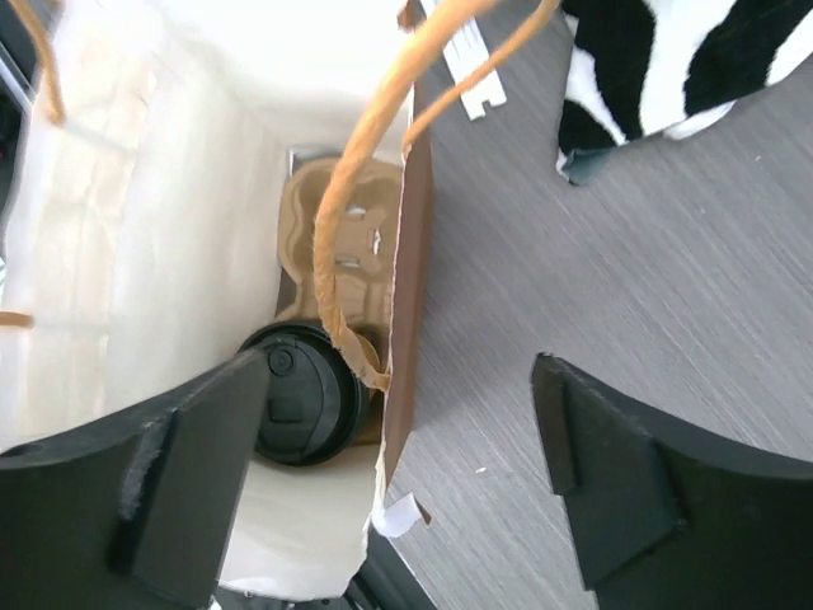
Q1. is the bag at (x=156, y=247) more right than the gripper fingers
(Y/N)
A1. N

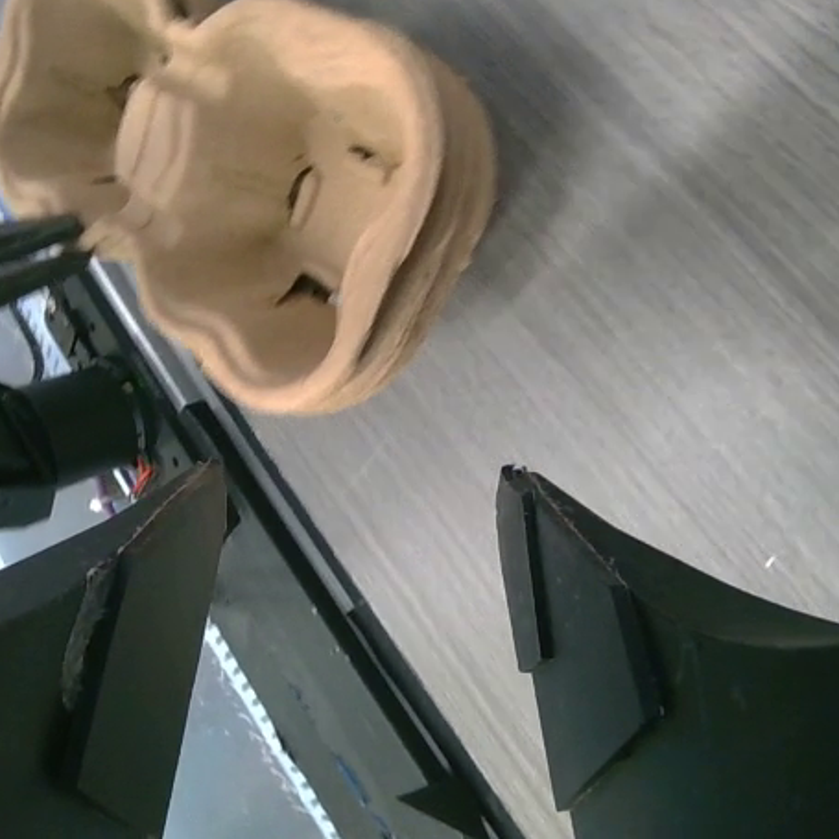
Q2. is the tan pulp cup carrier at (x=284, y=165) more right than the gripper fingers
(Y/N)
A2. N

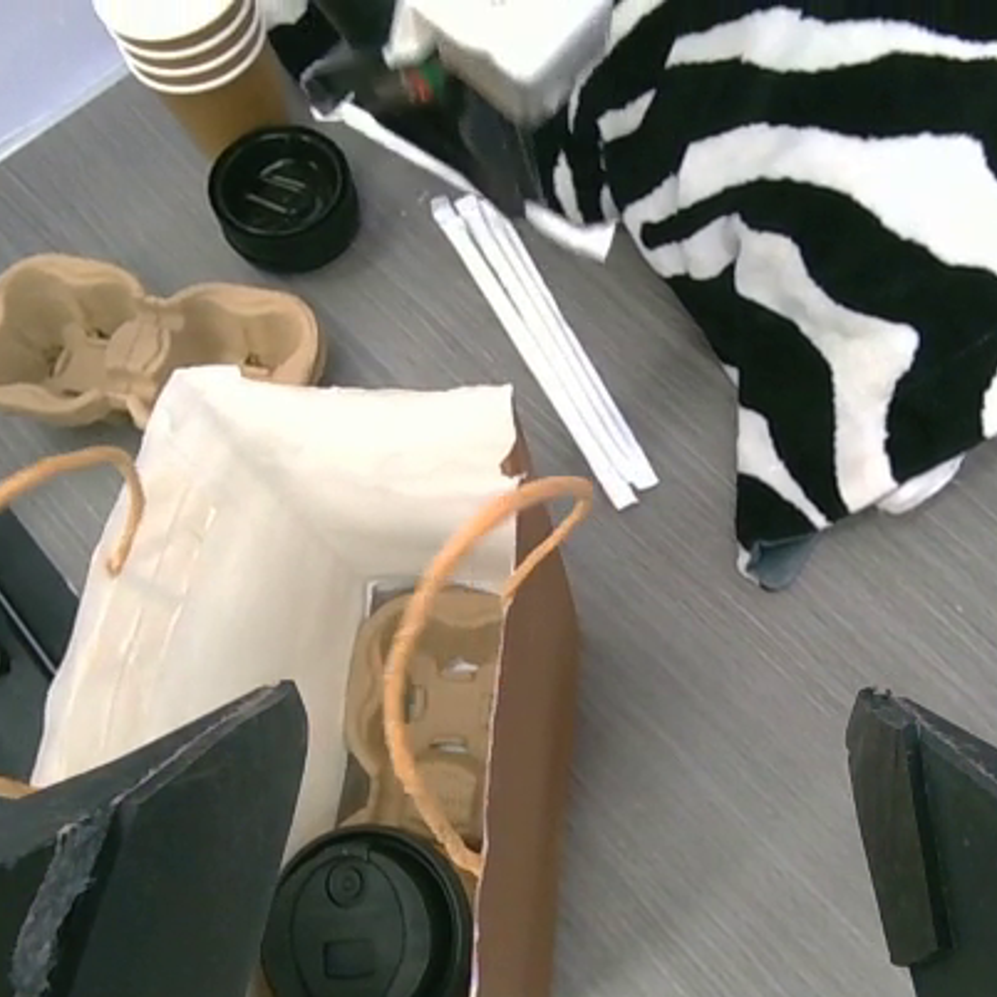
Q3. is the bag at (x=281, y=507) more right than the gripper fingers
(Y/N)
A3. N

